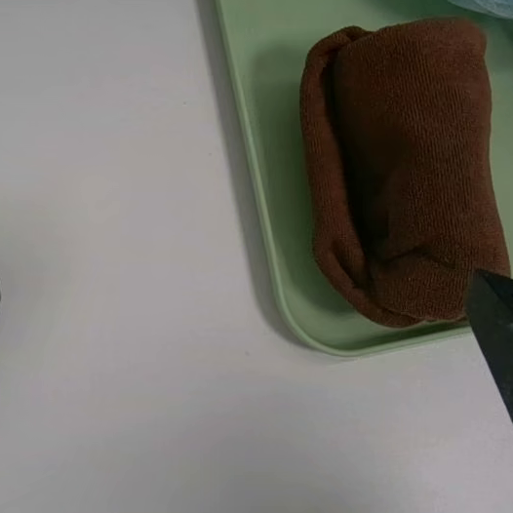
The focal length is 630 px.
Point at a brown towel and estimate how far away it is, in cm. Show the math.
Pixel: (397, 83)
Edges: (387, 27), (418, 322)
Apparent size = √((418 − 387)² + (322 − 27)²) = 297 px
True size ≈ 12.2 cm
Distance = focal length × true size ÷ apparent size = 630 × 12.2 ÷ 297 = 25.9 cm
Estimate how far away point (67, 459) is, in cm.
28.4
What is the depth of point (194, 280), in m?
0.300
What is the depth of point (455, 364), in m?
0.316
